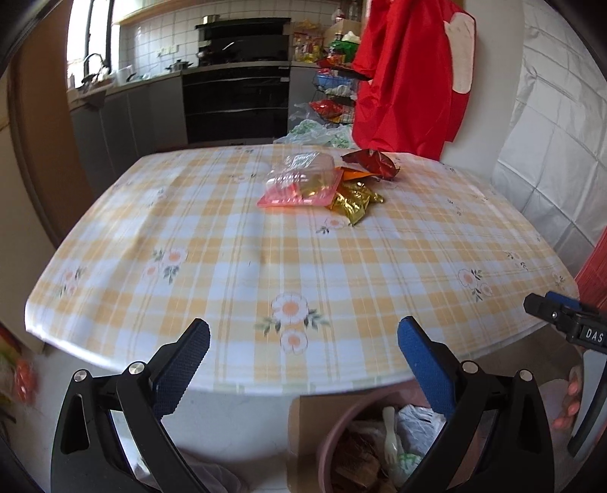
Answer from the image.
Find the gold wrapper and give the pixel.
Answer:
(354,200)
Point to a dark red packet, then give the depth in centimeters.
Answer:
(374,162), 47 cm
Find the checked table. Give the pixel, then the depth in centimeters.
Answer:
(303,273), 28 cm
